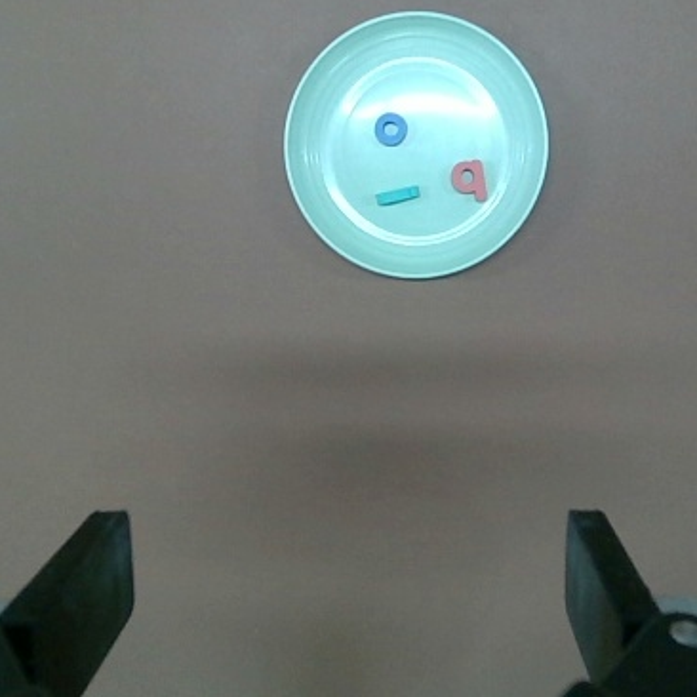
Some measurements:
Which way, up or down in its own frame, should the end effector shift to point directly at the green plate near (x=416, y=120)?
up
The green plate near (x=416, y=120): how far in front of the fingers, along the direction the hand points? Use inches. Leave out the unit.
16.5
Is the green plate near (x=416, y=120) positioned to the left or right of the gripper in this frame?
right
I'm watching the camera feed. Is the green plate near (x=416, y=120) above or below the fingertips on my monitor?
above
